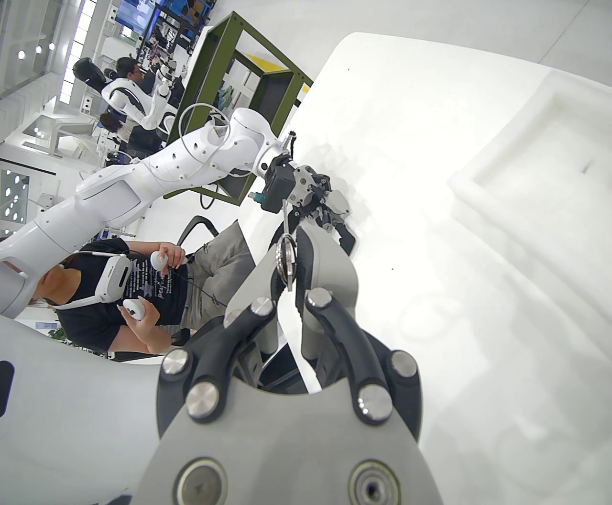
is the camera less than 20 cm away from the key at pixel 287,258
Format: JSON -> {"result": true}
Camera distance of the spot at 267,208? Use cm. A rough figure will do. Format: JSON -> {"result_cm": 37}
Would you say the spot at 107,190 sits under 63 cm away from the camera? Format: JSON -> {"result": true}
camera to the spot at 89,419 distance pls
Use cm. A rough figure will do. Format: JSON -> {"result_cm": 30}
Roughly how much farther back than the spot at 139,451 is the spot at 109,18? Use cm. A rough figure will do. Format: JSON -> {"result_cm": 312}
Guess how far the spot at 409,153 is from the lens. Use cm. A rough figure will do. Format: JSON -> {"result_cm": 37}
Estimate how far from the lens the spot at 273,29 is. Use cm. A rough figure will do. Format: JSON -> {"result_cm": 216}
